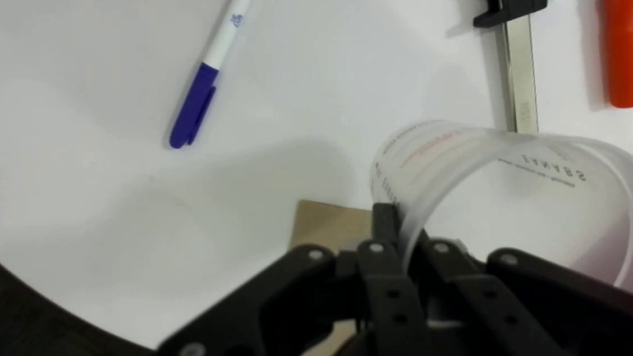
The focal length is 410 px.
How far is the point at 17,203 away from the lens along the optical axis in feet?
1.002

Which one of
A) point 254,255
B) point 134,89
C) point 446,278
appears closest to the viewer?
point 446,278

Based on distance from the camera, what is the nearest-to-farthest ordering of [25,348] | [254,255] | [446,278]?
1. [446,278]
2. [254,255]
3. [25,348]

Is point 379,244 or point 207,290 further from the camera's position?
point 207,290

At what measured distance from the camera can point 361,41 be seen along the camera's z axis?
0.290m

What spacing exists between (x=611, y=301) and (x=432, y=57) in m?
0.230

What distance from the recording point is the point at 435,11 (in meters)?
0.289

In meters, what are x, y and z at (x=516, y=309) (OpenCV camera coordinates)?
(0.045, 0.029, 0.092)

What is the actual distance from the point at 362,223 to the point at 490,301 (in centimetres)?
23.8

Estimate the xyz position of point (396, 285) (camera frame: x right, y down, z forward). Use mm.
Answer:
(20, 26, 101)

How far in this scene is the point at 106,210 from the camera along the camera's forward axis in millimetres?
313

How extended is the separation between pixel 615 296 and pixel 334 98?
0.225 metres

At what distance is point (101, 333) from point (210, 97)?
3.870 ft

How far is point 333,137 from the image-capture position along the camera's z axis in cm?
31.0

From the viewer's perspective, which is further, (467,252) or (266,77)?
(266,77)

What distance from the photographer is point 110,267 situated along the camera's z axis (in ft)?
1.078

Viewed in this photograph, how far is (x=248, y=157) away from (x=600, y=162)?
0.714 feet

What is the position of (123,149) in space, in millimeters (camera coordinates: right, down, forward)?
(-141, -20, 300)

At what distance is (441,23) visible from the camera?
0.957 ft

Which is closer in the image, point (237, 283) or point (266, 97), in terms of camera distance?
point (266, 97)

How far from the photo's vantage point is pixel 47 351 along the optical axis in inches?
47.06

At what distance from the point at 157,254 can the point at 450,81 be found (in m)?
0.263

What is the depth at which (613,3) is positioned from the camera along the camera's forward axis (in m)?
0.287
